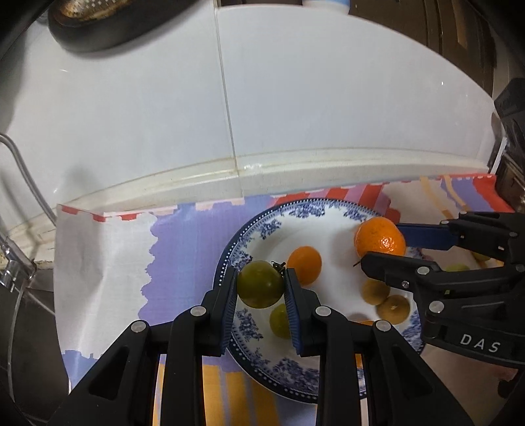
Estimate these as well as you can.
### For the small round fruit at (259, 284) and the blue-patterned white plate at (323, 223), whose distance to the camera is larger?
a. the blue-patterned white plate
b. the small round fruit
a

